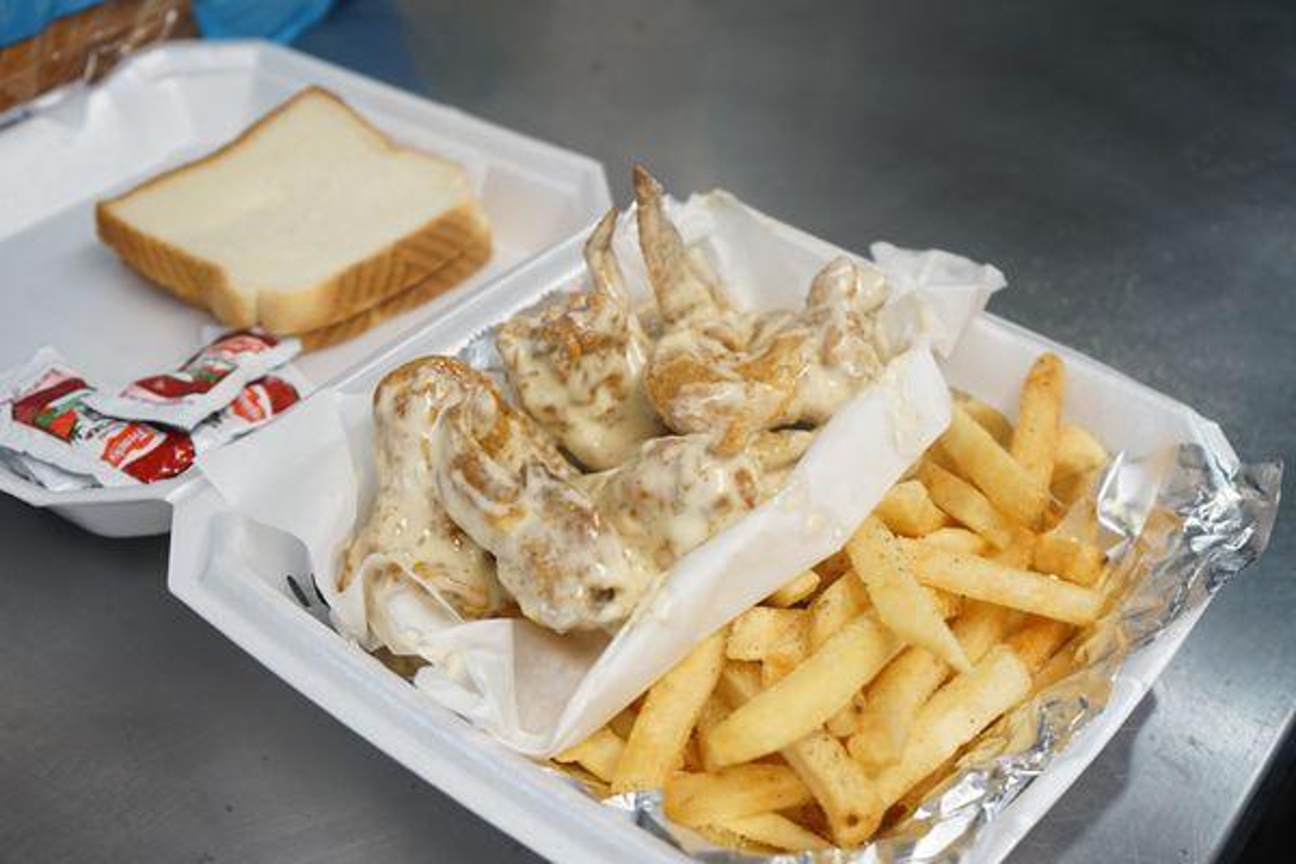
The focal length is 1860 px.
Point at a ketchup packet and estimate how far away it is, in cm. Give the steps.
Location: (199, 381)
Endpoints: (102, 413), (299, 342)
Span in pixels = √((299 − 102)² + (413 − 342)²) = 209 px
Real span ≈ 6.9 cm
Depth = focal length × real span ÷ span in pixels = 1860 × 6.9 ÷ 209 = 61.4 cm
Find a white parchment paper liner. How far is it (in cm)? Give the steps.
Location: (713, 575)
Endpoints: (338, 627), (999, 284)
Span in pixels = √((999 − 338)² + (627 − 284)²) = 745 px
Real span ≈ 20.5 cm
Depth = focal length × real span ÷ span in pixels = 1860 × 20.5 ÷ 745 = 51.2 cm
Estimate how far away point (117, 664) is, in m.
0.572
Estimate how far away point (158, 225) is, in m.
0.724
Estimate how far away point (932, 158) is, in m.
0.803
